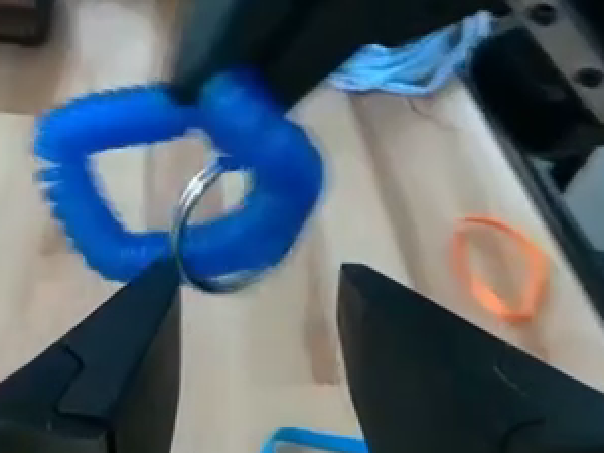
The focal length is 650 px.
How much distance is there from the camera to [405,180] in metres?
0.393

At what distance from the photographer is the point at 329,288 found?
0.318 metres

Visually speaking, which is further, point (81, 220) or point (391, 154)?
point (391, 154)

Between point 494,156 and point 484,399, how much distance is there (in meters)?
0.385

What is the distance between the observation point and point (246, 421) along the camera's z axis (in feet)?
0.844

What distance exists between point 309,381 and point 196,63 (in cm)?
20.8

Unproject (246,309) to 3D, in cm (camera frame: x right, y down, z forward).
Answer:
(-2.6, 3.7, 29.6)

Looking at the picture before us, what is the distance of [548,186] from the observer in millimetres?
419

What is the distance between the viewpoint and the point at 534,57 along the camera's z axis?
17.2 centimetres

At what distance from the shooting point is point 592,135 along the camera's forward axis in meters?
0.172

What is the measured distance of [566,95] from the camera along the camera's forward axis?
0.574ft

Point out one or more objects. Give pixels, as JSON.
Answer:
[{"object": "orange band", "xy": [498, 262]}, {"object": "silver ring", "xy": [210, 234]}]

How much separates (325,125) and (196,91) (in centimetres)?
32.9

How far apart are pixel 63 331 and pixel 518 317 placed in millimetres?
212

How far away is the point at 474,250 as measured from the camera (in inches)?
14.23

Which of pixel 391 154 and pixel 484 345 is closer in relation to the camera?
pixel 484 345

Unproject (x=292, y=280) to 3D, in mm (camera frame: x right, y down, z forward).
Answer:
(-5, 25, 315)

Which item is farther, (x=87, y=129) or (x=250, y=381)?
(x=250, y=381)
